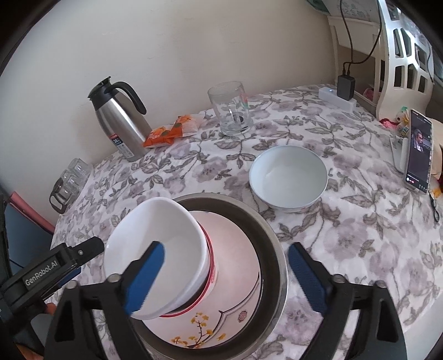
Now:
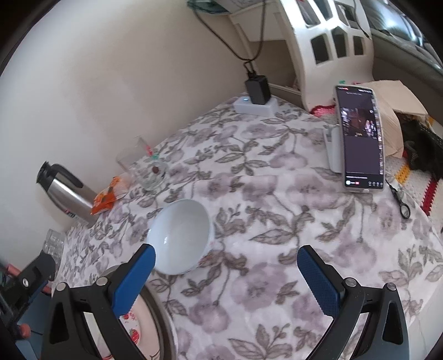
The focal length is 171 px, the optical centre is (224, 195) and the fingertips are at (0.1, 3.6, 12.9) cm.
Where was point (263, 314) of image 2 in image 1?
[349, 265]
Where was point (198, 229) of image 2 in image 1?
[312, 175]
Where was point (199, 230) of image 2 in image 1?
[314, 176]
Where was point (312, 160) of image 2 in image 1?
[383, 156]
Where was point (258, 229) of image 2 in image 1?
[348, 191]
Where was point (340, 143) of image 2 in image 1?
[407, 150]
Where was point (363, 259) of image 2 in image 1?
[412, 237]
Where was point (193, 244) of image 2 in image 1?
[305, 187]
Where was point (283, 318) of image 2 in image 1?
[363, 271]
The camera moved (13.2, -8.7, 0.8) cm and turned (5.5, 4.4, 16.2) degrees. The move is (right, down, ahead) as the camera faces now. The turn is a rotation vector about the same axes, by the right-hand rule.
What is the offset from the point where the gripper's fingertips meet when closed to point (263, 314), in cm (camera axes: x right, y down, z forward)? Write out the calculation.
In image 1: (349, 265)
Lens distortion: too large to triangulate
Estimated depth ≈ 17.2 cm
Right of the camera ≈ 4.9 cm
Down from the camera ≈ 15.0 cm
Offset = (right, down, depth) − fingertips = (4.9, 15.0, 17.2) − (0.1, 3.6, 12.9) = (4.8, 11.4, 4.3) cm
Between the fingers? no
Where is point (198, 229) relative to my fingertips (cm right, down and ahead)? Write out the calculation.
In image 1: (312, 175)
Lens distortion: large, but it mostly cancels out here
With the camera's turn undone = (312, 175) rotated by (-5.5, -4.4, -16.2) degrees = (289, 171)
Disparity in x = 289 − 198 = 91 px
Pixels from centre = 289 − 224 = 65 px
Depth = (focal length × move right − pixels from centre × move ahead) / disparity = (171 × 13.2 − 65 × 0.8) / 91 = (2257.2 − 52) / 91 = 2205.2 / 91 = 24.2 cm
Right of the camera ≈ -3.8 cm
Down from the camera ≈ 5.0 cm
Offset = (right, down, depth) − fingertips = (-3.8, 5.0, 24.2) − (0.1, 3.6, 12.9) = (-3.9, 1.4, 11.3) cm
Between the fingers? no
